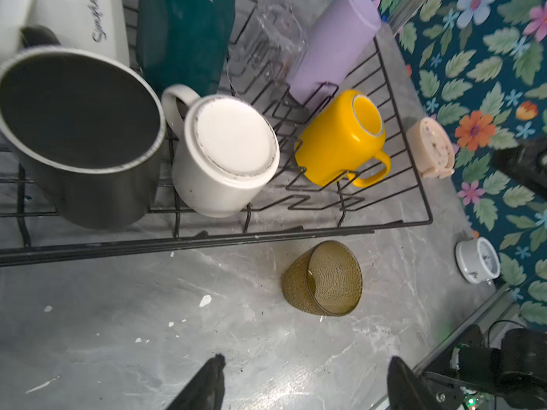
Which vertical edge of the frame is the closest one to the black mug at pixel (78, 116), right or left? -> left
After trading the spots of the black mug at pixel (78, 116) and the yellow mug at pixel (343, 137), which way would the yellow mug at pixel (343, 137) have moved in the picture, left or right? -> left
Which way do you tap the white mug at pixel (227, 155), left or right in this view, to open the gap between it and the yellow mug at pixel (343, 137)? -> left
